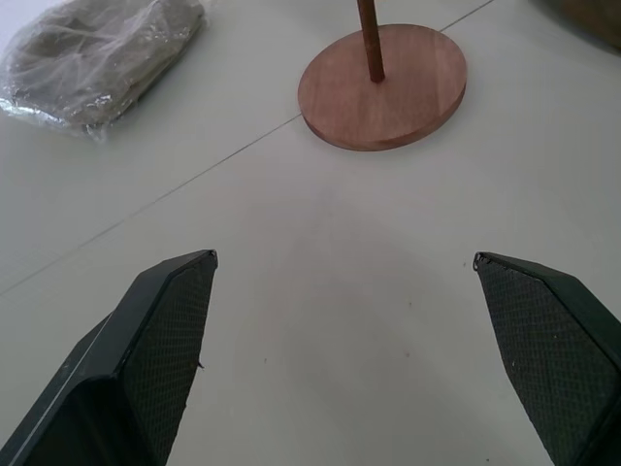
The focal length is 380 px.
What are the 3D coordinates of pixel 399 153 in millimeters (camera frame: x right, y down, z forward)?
(68, -63, 291)

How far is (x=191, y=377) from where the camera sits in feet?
0.265

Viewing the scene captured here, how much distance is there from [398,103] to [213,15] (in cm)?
29.4

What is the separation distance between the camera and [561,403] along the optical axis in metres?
0.069

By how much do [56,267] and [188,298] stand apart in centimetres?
31.6

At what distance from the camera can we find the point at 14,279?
337mm

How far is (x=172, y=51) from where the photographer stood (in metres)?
0.406

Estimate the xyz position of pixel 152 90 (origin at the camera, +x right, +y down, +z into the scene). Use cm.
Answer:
(-17.2, -15.9, 41.5)

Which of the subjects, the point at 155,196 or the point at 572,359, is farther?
the point at 155,196

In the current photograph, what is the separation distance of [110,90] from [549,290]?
1.384ft

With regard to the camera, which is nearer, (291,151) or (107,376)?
(107,376)

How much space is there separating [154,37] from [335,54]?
199 mm

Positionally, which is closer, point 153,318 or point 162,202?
point 153,318

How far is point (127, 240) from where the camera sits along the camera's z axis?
1.052 ft

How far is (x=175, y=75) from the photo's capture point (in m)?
0.418

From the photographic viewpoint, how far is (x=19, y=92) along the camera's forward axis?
0.422 m

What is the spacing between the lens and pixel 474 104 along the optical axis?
0.968 ft

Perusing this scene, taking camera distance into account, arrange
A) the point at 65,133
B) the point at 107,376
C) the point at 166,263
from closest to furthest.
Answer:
1. the point at 107,376
2. the point at 166,263
3. the point at 65,133

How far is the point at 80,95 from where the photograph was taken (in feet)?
1.259

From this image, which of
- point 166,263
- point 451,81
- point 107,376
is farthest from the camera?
point 451,81

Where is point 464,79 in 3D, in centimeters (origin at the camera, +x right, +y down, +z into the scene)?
(12.1, -12.4, 29.8)

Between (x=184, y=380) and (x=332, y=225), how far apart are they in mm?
204

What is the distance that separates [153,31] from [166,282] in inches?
16.78
